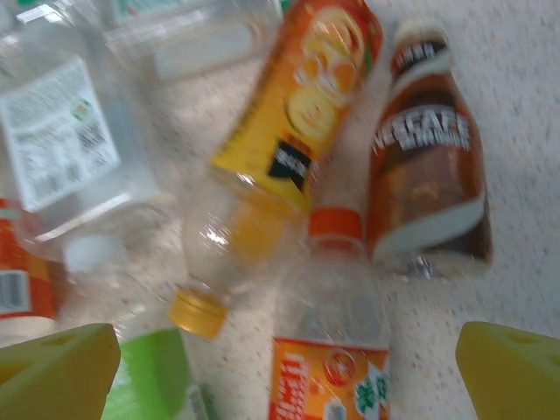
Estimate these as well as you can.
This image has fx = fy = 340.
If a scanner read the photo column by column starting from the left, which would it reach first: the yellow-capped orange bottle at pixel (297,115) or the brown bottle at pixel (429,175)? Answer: the yellow-capped orange bottle
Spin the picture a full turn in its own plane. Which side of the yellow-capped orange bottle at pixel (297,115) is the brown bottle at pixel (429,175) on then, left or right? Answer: right
